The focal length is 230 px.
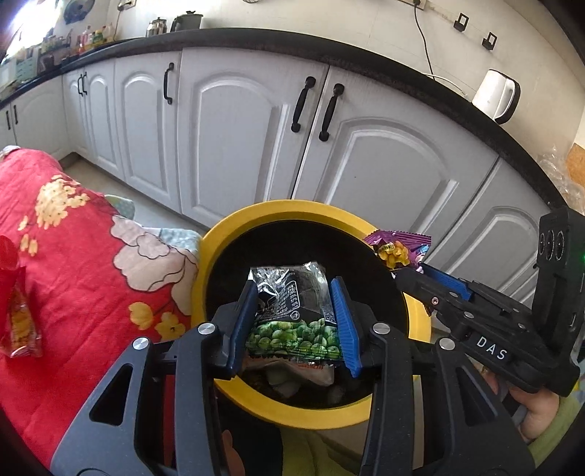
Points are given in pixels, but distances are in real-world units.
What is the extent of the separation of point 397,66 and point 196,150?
1.812ft

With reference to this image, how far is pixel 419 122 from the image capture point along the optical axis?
0.34 meters

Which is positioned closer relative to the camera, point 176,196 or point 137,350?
point 137,350

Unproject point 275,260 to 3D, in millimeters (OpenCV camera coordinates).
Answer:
(-25, 41, 334)

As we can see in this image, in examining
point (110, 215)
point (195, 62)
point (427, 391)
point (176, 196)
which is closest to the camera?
point (427, 391)

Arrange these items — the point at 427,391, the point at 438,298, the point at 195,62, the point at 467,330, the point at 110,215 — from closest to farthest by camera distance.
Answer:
the point at 427,391 < the point at 467,330 < the point at 438,298 < the point at 110,215 < the point at 195,62

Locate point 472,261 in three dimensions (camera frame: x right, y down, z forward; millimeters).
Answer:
(484, 76, 461)

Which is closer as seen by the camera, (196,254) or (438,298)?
(438,298)

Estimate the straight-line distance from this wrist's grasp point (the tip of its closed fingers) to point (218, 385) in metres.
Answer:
0.10

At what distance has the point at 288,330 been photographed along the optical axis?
9.5cm

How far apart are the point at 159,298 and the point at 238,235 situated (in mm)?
144

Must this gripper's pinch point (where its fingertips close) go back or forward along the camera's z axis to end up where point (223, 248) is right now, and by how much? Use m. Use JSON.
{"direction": "forward", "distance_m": 0.114}

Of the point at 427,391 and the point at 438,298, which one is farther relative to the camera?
the point at 438,298

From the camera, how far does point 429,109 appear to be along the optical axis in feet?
1.04

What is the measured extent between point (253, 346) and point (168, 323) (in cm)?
7.2

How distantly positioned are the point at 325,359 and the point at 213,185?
2.095 ft

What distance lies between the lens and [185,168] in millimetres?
640

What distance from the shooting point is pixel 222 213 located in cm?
70.1

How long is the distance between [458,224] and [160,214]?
3.378 ft

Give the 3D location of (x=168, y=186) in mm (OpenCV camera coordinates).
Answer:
(-458, -173, 728)

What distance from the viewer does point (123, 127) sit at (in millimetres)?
626

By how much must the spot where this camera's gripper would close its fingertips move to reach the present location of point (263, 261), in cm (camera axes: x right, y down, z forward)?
(-4.1, 0.5, 19.0)

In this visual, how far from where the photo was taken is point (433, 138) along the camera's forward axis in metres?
0.35

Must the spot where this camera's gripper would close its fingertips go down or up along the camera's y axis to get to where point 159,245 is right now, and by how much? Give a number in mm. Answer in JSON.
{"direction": "up", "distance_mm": 25}

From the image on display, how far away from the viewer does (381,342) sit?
69 millimetres

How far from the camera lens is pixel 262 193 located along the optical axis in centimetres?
59.5

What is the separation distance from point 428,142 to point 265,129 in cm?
35.4
